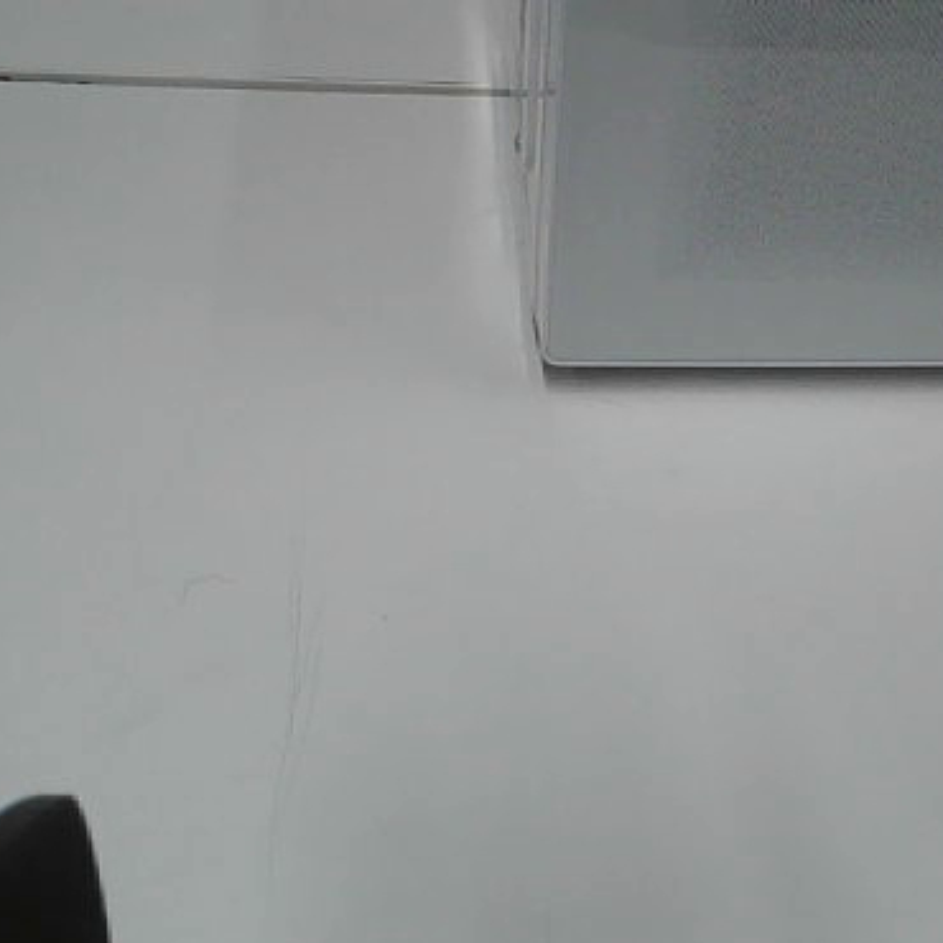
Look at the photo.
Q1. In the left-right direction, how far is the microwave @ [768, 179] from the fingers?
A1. 6.8 centimeters right

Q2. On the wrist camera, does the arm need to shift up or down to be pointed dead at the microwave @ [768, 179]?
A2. up

